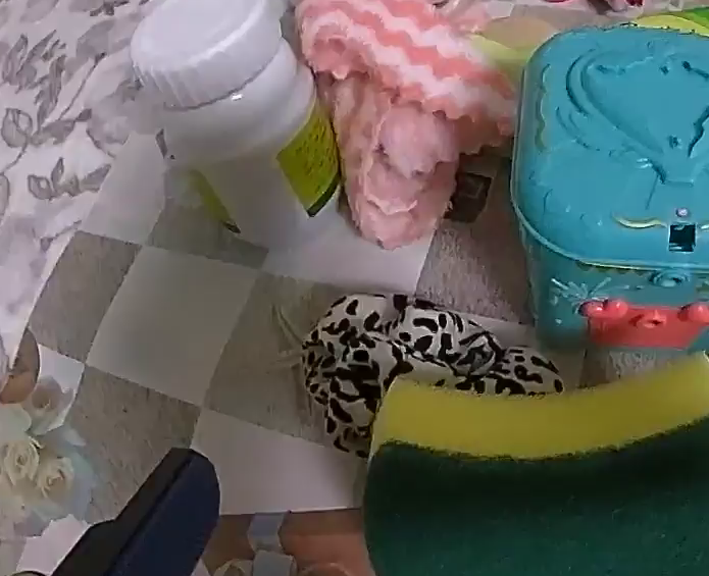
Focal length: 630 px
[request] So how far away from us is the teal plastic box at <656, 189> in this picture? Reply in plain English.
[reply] The z-distance from the camera to the teal plastic box at <656, 189> is 13.5 cm.
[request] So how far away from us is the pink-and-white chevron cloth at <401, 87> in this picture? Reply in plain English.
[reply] The z-distance from the camera to the pink-and-white chevron cloth at <401, 87> is 21.5 cm.
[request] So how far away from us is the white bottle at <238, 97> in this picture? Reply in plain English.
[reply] The z-distance from the camera to the white bottle at <238, 97> is 19.3 cm.
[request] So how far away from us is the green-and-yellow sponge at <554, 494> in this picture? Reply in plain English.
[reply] The z-distance from the camera to the green-and-yellow sponge at <554, 494> is 12.9 cm.
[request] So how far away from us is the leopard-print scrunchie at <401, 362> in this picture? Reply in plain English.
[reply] The z-distance from the camera to the leopard-print scrunchie at <401, 362> is 17.8 cm.
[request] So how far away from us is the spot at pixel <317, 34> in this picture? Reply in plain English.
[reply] The z-distance from the camera to the spot at pixel <317, 34> is 20.1 cm.
